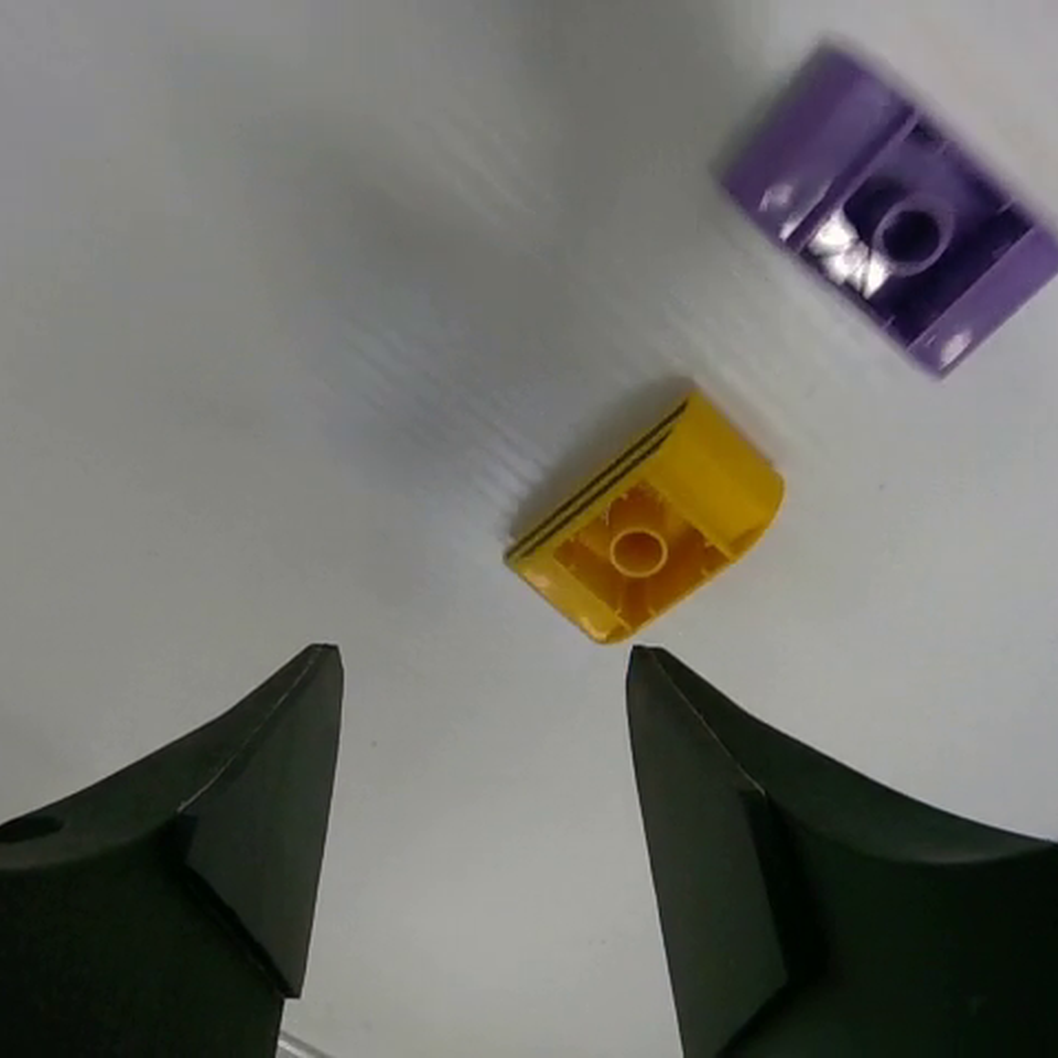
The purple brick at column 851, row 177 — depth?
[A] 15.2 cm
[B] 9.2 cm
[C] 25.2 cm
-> A
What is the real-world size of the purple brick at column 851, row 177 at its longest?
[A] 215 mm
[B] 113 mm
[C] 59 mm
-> C
